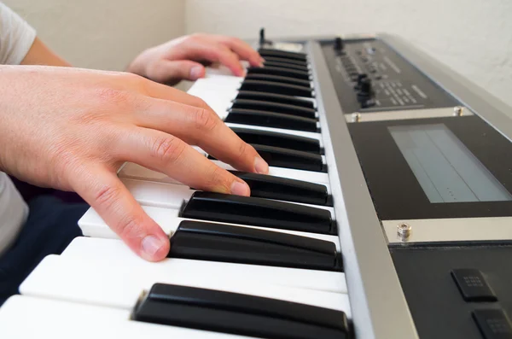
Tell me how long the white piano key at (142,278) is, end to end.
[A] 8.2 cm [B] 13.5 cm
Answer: [B] 13.5 cm
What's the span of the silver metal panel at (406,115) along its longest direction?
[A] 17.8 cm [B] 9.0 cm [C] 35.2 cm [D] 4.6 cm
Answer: [B] 9.0 cm
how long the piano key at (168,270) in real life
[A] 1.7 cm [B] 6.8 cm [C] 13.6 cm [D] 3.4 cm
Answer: [C] 13.6 cm
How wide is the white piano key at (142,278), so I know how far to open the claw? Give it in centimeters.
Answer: 2.0 cm
